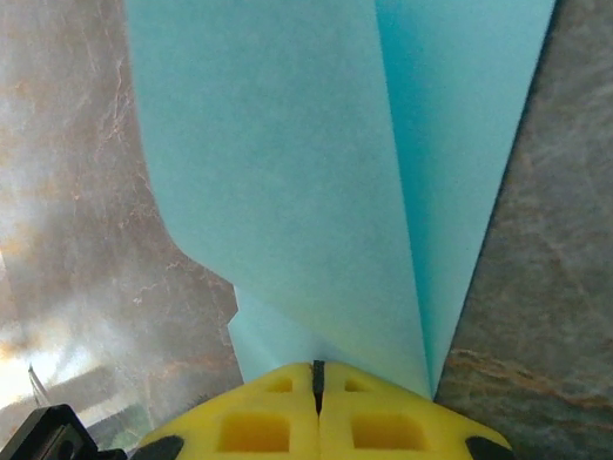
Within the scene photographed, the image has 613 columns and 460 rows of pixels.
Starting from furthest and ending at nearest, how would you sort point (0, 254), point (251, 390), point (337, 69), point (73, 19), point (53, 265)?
1. point (0, 254)
2. point (53, 265)
3. point (73, 19)
4. point (251, 390)
5. point (337, 69)

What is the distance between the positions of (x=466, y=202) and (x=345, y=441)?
37 mm

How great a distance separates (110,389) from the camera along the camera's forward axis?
26.7 cm

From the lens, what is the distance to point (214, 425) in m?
0.069

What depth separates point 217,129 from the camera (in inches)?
2.73

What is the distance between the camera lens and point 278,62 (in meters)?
0.061

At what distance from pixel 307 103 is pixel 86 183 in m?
0.173

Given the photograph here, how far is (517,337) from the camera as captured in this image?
0.060 metres

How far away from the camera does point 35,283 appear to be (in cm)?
40.9

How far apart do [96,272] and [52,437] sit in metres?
0.100

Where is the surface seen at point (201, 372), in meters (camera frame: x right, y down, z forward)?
(-0.034, 0.046, 0.151)

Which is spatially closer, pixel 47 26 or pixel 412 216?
pixel 412 216

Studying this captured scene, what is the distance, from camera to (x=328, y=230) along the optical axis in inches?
2.78

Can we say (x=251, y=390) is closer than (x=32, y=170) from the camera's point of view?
Yes

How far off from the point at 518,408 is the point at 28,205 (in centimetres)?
36.5

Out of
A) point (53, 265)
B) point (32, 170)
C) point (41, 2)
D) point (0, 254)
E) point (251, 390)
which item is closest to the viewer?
point (251, 390)

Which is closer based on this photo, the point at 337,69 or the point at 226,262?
the point at 337,69

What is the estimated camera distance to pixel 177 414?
7.17 inches

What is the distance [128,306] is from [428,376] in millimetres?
158

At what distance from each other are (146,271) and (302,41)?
13.2cm

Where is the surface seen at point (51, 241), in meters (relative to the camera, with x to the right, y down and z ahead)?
(-0.165, 0.007, 0.303)

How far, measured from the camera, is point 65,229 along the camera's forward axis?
26.2 cm

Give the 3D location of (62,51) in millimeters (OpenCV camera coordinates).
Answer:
(-99, -73, 186)
